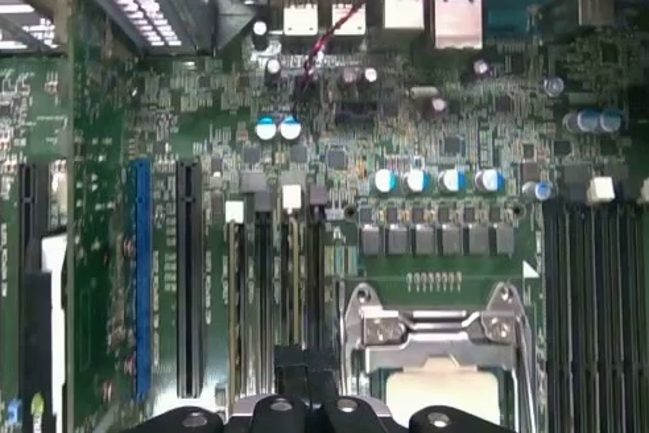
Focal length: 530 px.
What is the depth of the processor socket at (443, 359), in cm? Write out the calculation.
True size: about 7.5 cm
Endpoints: (343, 359), (533, 359)
Size in pixels = 533 - 343 = 190 px
Depth = focal length * true size / size in pixels = 530 * 7.5 / 190 = 20.9 cm
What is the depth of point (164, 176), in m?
0.207
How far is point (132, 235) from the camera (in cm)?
19.0
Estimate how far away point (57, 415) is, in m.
0.135
